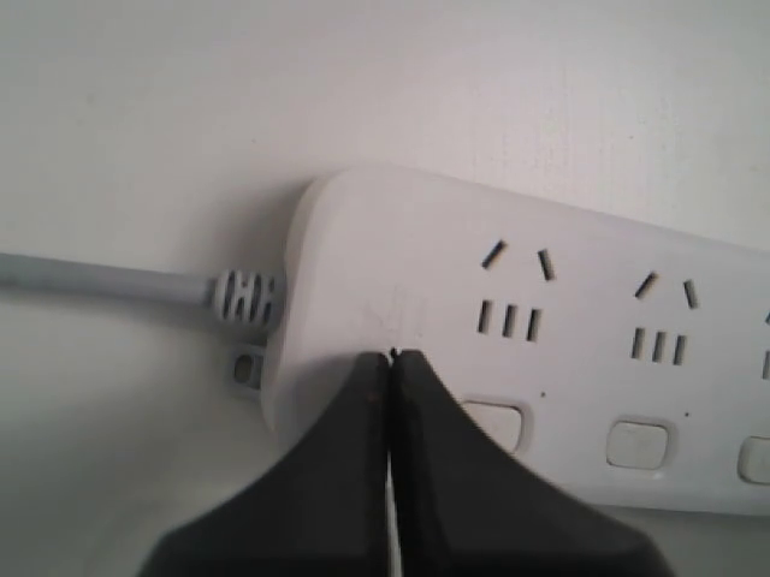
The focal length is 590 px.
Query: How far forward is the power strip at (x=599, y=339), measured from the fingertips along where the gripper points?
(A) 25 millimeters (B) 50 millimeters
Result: A
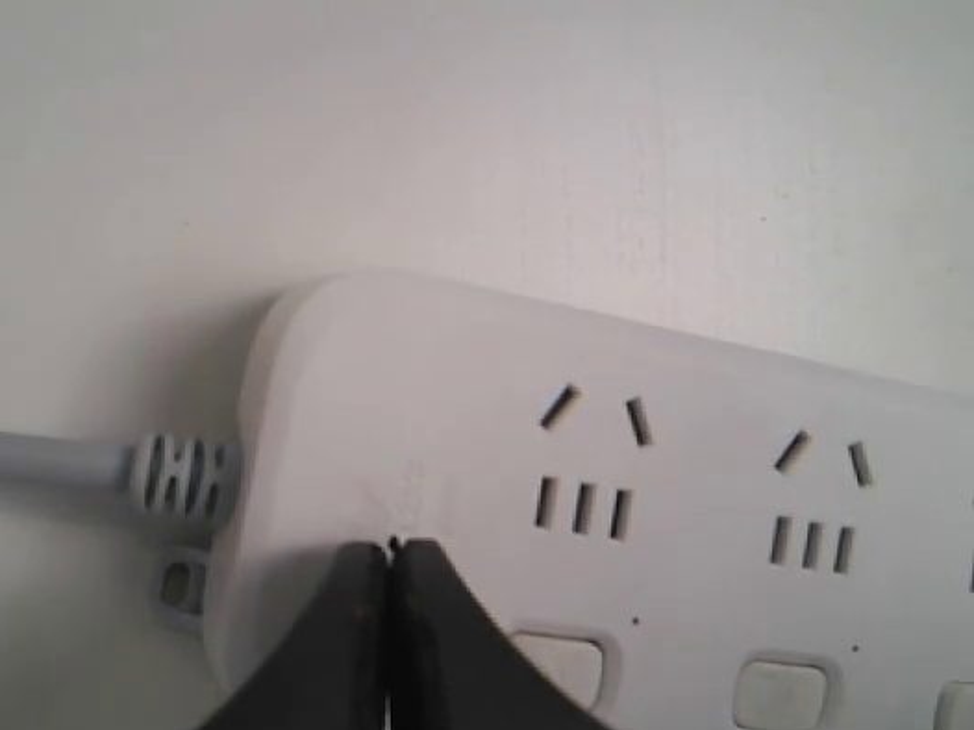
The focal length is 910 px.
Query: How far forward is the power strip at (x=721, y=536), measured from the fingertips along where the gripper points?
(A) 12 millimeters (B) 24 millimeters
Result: B
